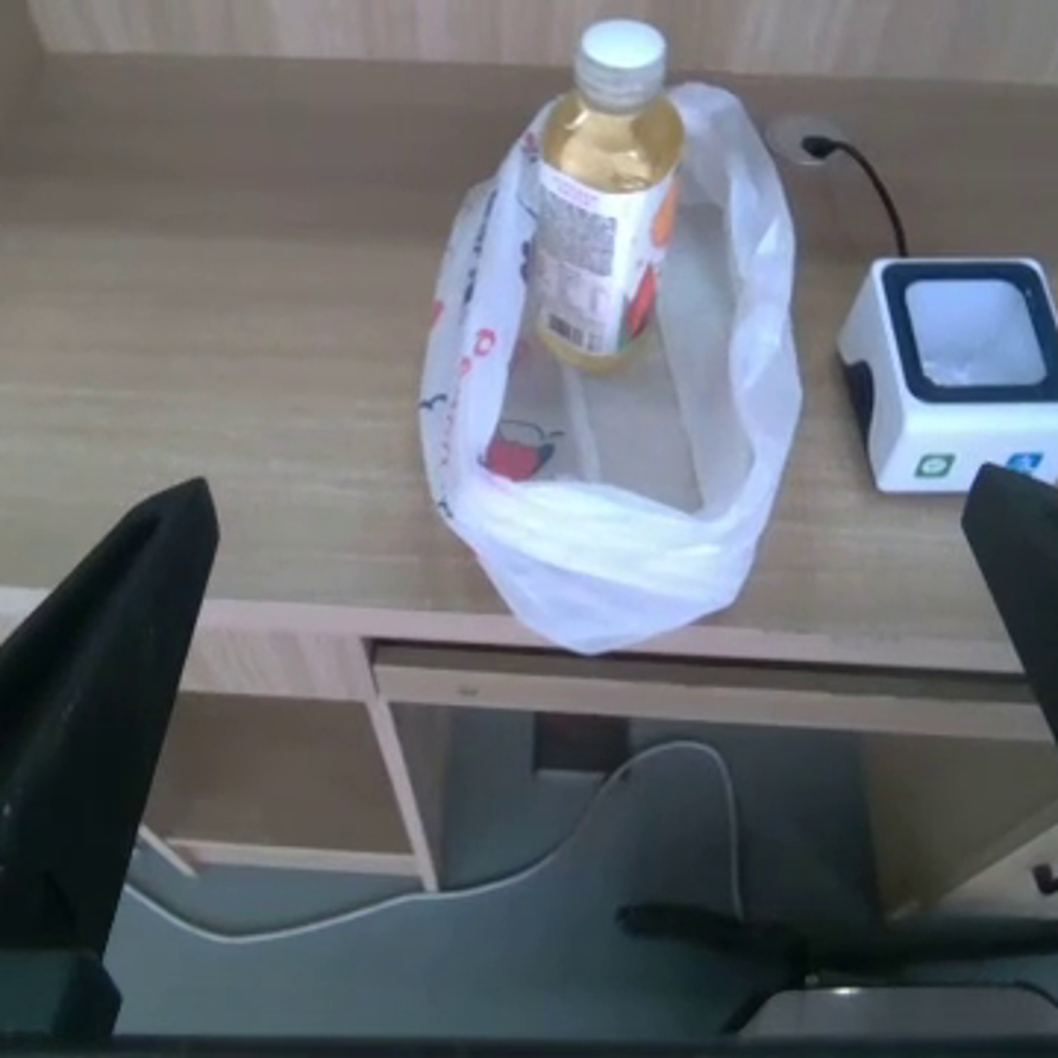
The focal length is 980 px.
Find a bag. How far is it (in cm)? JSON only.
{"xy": [571, 545], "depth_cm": 39.7}
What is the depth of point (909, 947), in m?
1.008
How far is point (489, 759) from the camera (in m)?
1.129
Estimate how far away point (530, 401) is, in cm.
52.7
